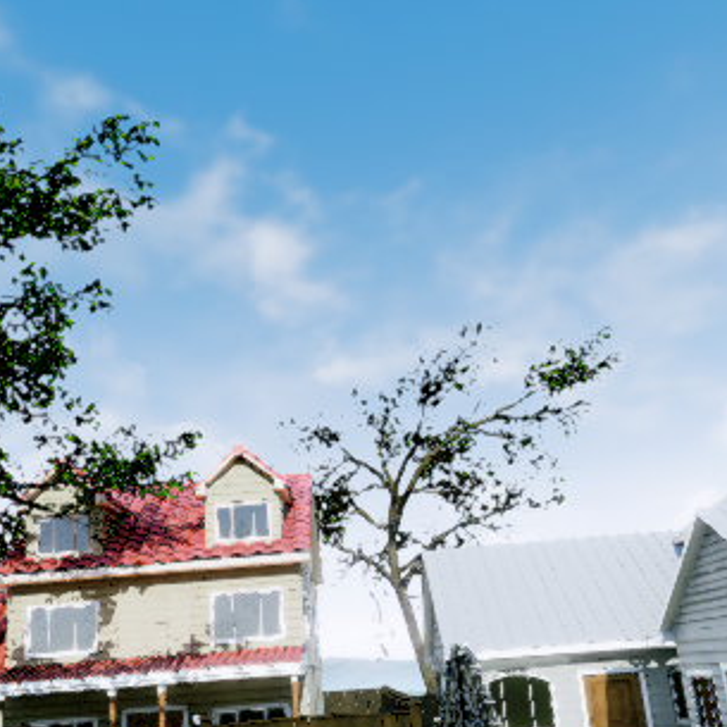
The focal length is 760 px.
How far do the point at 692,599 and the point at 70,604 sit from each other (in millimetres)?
15619

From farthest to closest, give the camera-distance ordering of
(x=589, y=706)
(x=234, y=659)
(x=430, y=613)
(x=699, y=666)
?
(x=430, y=613)
(x=589, y=706)
(x=234, y=659)
(x=699, y=666)

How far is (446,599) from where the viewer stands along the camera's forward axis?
21.2 metres

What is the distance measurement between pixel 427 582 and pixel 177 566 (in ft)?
27.8

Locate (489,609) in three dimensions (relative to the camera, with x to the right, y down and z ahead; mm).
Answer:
(3509, 7041, 20759)

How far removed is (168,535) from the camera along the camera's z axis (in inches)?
825

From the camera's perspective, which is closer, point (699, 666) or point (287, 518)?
point (699, 666)

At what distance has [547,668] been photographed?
765 inches

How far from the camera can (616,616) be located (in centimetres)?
2015

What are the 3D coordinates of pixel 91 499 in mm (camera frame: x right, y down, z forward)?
(-7550, 3904, 20425)

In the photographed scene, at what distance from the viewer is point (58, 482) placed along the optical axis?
1942 centimetres

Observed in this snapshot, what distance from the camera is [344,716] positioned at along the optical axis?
15.0 metres

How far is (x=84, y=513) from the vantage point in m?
20.6

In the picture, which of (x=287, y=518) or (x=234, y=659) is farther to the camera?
(x=287, y=518)

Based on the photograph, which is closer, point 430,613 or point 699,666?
point 699,666

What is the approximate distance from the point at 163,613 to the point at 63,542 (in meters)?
3.53

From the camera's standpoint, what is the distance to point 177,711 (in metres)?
18.5

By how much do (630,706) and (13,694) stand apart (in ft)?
51.0

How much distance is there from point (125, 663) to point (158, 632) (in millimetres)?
1266

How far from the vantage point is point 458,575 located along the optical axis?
22.2m

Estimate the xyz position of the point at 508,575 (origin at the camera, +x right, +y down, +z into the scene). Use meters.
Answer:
(4.26, 6.46, 22.08)

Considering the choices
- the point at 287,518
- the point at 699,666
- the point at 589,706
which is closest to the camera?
the point at 699,666

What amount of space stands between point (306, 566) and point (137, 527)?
205 inches
